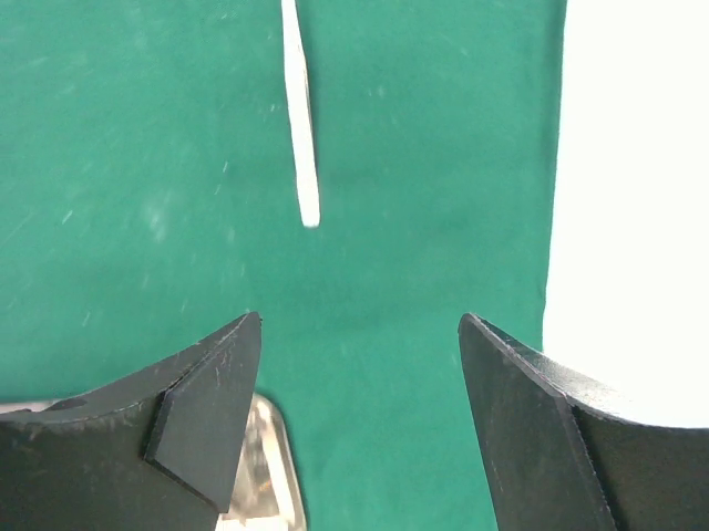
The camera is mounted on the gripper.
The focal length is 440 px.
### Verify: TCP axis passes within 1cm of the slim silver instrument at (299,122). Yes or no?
no

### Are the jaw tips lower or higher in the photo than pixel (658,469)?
higher

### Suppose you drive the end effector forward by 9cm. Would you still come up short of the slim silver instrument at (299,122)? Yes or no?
yes

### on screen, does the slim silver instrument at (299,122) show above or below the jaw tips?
above

